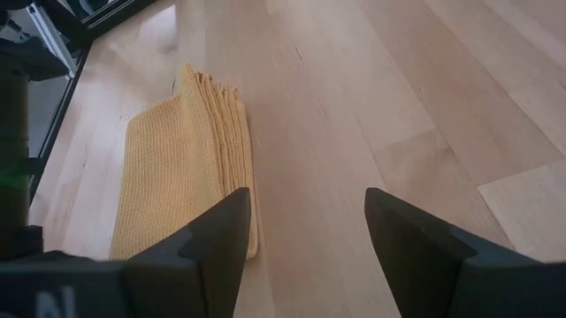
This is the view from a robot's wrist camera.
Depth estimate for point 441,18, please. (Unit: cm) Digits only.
23.9
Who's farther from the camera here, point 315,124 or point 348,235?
point 315,124
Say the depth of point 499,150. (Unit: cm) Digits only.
17.2
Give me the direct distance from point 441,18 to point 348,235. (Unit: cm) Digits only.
19.9
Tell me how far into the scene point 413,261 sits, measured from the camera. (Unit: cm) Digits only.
7.3
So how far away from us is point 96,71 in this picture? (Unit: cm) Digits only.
49.8
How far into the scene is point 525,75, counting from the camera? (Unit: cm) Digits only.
18.7
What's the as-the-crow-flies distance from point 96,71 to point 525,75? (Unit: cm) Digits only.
59.2
